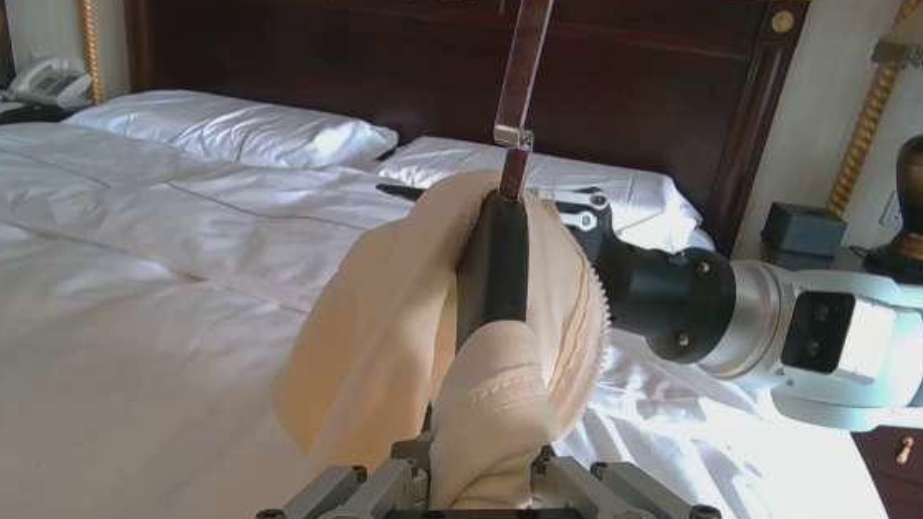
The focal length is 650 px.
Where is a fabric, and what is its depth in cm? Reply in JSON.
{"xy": [209, 126], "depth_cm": 167.8}
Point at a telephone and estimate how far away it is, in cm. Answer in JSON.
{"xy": [55, 81], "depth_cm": 203.2}
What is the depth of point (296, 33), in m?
1.879
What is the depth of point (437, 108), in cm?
181.9
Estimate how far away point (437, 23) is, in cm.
172.8
